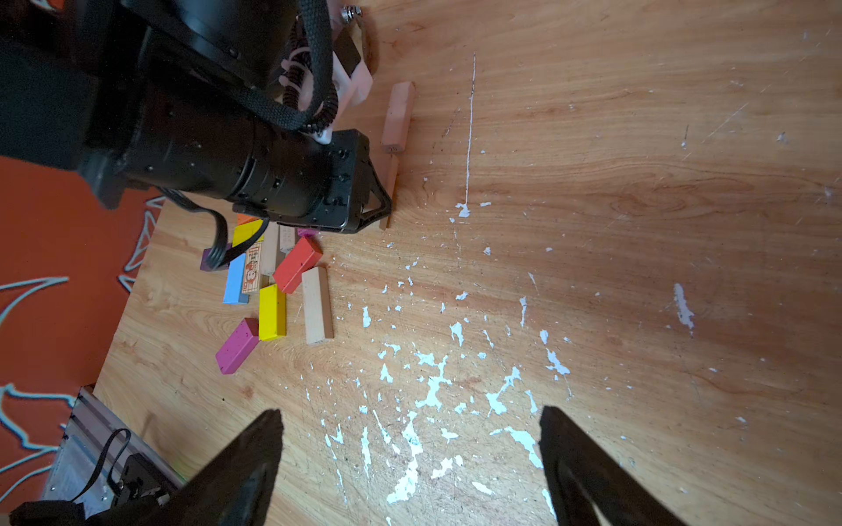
### how far is the hand from the printed block at (251, 269) at the finger tips
35.2 cm

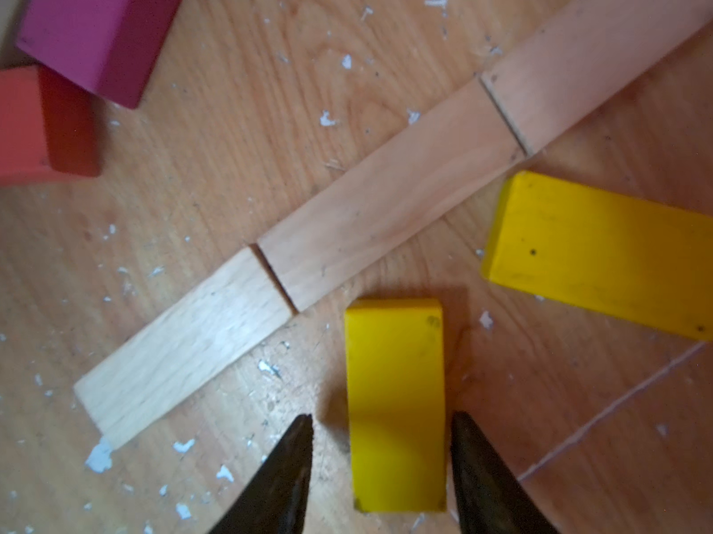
### how far is the hand from the yellow block at (395, 392) at the finger tips
1.8 cm

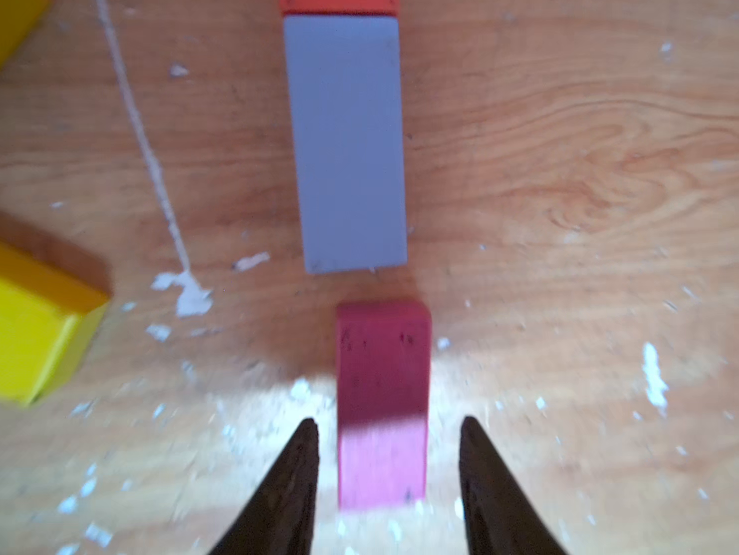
### how far is the hand from the blue block at (347, 142) at the finger tips
7.7 cm

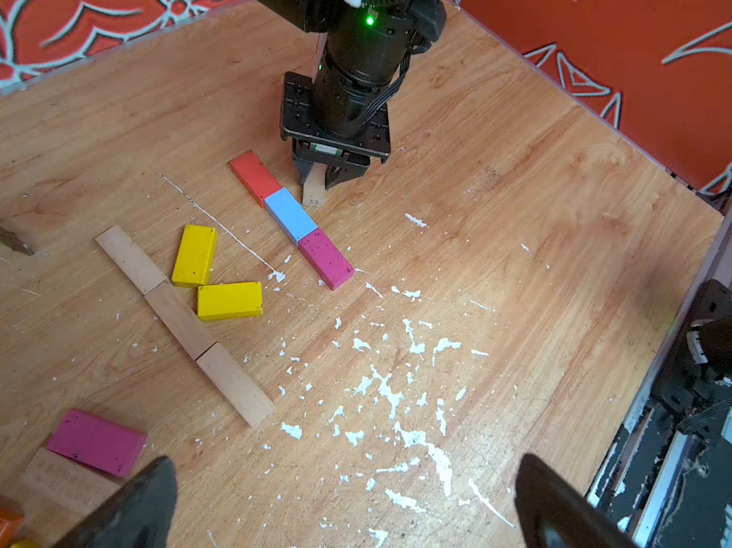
### how far is the hand from the loose magenta block at (96, 442) at the finger tips
26.2 cm

